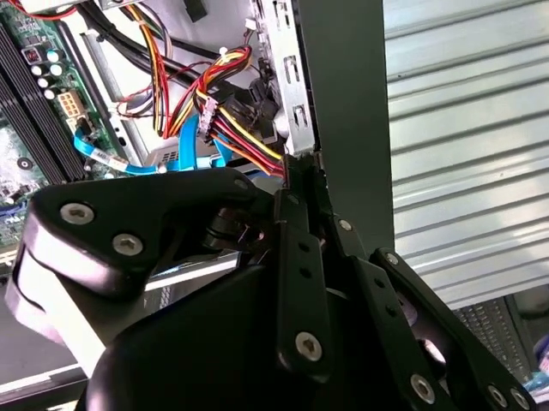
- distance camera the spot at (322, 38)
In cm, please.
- It's roughly 14 centimeters from the lens.
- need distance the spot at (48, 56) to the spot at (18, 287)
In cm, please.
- The distance is about 25 centimeters.
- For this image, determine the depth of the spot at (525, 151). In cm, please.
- Maybe 40 centimeters.
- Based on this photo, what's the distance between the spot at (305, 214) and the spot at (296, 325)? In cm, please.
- My estimate is 6 centimeters.
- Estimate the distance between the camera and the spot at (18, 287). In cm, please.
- Maybe 8 centimeters.
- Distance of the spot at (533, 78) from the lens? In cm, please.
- The spot at (533, 78) sits about 35 centimeters away.
